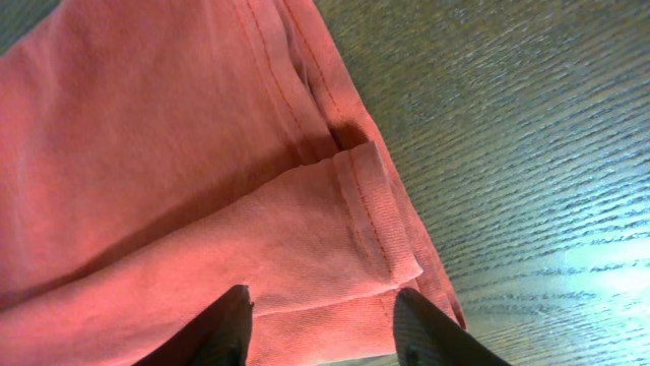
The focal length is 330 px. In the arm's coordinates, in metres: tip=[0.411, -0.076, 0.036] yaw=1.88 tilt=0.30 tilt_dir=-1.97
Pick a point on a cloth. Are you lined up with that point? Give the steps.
Cloth: pixel (199, 176)
Spot straight below the gripper: (336, 265)
Offset right in the image ≈ -0.066 m
Offset up in the image ≈ 0.024 m
Image right, in the arm's axes = (cos(yaw), sin(yaw)) = (cos(1.88), sin(1.88)) = (-0.304, 0.953)
Image up, in the arm's axes = (-sin(yaw), cos(yaw)) = (-0.953, -0.304)
Move = offset right × image right + offset up × image up = -0.066 × (-0.304, 0.953) + 0.024 × (-0.953, -0.304) = (-0.003, -0.070) m
New position = tip + move = (0.411, -0.076) + (-0.003, -0.070) = (0.408, -0.146) m
Length of the move = √((-0.003)² + (-0.070)²) = 0.070 m
Lined up (within 0.02 m)? 0.070 ≥ 0.02, so no
